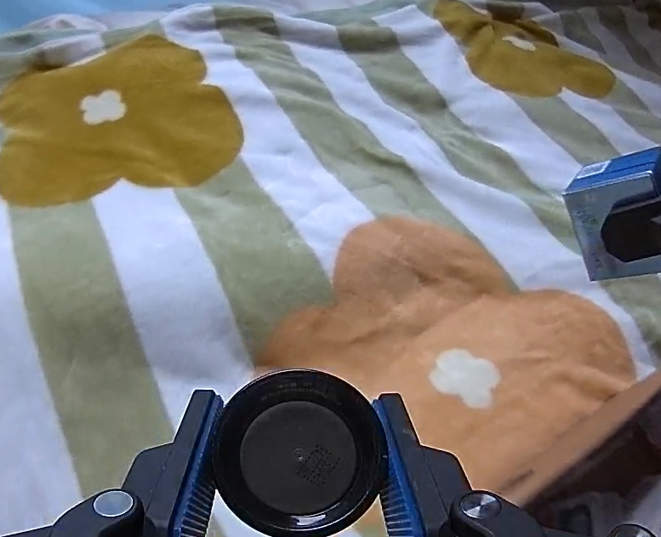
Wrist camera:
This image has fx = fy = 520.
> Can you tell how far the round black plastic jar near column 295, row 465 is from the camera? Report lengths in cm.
roughly 9.0 cm
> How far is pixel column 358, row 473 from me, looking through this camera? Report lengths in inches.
roughly 3.5 in
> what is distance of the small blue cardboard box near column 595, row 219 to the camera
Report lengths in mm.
roughly 180 mm
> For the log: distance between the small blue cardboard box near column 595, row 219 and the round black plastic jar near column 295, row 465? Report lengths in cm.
roughly 15.0 cm
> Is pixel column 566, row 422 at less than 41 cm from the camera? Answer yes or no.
yes
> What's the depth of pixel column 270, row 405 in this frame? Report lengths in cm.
roughly 9.6 cm
